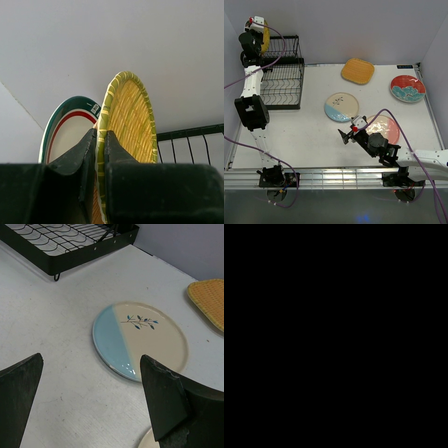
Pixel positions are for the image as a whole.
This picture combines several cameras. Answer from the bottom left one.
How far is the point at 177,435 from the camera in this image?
83 millimetres

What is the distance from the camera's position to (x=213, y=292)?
559mm

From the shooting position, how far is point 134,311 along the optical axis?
0.440 m

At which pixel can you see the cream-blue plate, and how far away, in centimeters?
(140, 338), 39.5 centimeters

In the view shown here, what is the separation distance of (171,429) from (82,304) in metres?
0.370

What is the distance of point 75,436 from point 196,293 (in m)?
0.476

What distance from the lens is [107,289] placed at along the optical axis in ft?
1.567

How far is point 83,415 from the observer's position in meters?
0.281

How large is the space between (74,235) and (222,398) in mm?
657

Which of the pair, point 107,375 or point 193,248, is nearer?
point 107,375

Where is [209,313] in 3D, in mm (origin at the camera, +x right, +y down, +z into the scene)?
(241, -56, 471)

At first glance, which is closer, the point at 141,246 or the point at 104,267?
the point at 104,267

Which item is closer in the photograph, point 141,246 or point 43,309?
point 43,309

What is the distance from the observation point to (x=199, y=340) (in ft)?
1.447

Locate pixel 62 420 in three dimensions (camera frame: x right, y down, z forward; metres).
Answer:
(-0.075, 0.128, 0.270)

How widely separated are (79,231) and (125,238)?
16.0 centimetres

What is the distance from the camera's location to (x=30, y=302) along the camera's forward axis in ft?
1.291

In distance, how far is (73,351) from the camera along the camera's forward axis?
1.132ft
